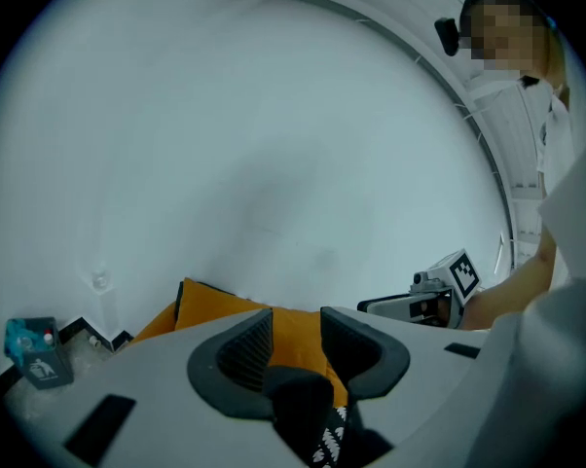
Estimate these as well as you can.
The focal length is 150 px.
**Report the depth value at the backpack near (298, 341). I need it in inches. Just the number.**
15.2

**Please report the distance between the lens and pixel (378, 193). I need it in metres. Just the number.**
0.608

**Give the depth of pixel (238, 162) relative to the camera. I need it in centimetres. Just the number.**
48.4

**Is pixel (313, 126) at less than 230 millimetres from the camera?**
no

